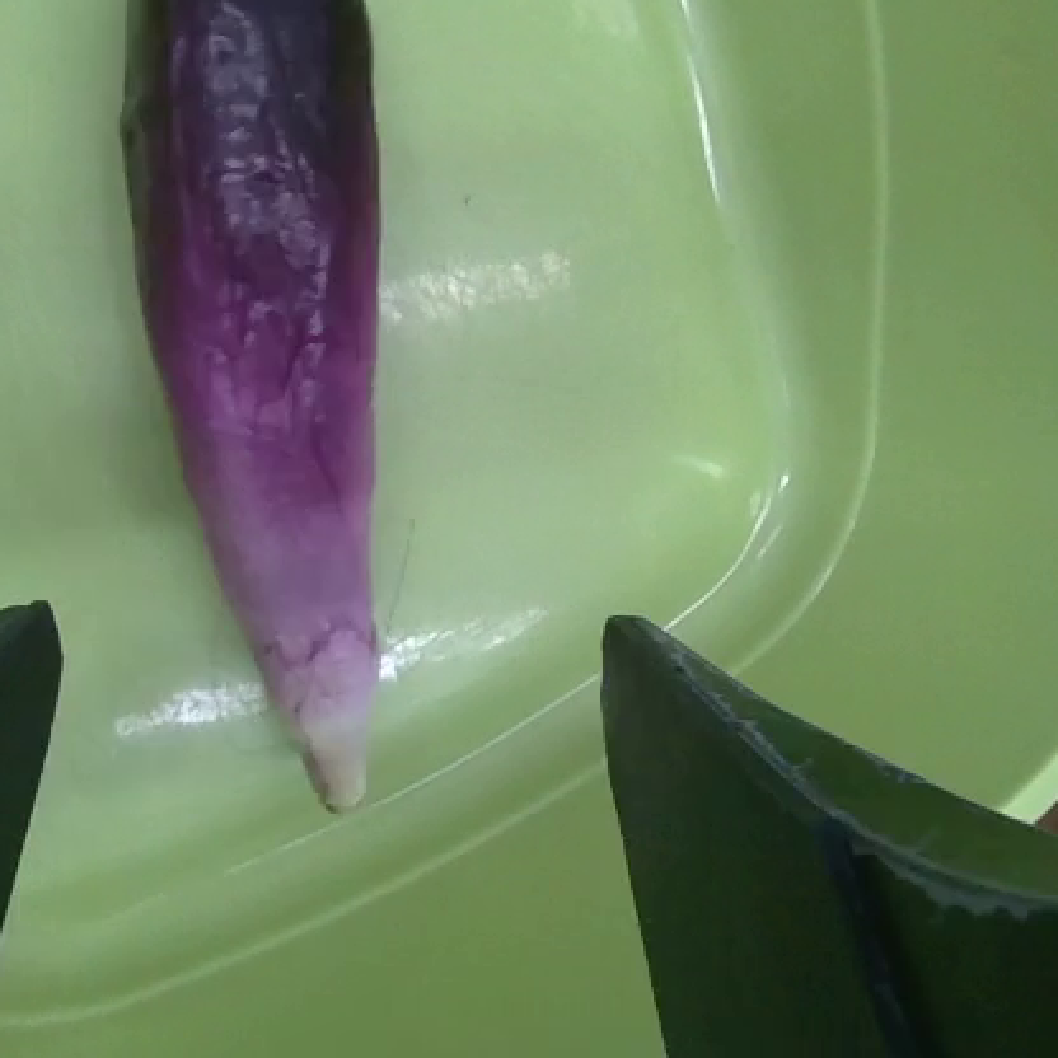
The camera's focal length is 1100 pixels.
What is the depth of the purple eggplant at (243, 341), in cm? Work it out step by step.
True size ~ 3.9 cm
Opposite edges: (152, 348), (375, 332)
Apparent size = sqrt((375 - 152)**2 + (348 - 332)**2) = 224 px
Depth = focal length * true size / apparent size = 1100 * 3.9 / 224 = 19.2 cm
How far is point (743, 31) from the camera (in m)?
0.236
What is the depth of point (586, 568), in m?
0.250
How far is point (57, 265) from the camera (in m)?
0.207
